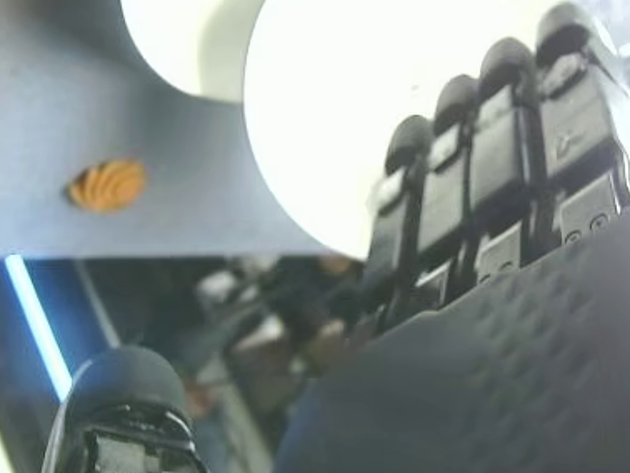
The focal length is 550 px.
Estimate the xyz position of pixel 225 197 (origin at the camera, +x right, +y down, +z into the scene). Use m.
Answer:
(-0.068, -0.031, 0.448)

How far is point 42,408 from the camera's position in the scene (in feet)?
1.87

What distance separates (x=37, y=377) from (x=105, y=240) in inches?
9.72

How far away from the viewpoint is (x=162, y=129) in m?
0.33

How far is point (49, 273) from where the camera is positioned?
0.66 meters

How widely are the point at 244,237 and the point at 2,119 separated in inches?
10.98

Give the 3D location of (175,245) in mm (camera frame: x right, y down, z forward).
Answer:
(-110, 7, 476)

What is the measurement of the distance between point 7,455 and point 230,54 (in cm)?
44.4

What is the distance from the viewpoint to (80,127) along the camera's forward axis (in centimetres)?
30.0

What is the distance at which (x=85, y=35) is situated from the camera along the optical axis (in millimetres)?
250

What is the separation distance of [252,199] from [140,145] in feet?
0.48

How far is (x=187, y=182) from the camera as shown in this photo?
401 mm

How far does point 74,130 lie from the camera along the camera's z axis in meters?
0.30

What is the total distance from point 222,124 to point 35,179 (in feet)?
0.34

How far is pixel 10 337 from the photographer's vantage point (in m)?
0.59

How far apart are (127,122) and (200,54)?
0.261 ft

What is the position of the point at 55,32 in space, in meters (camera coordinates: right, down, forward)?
(-0.103, -0.083, 0.241)

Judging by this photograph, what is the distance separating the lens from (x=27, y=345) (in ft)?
1.96
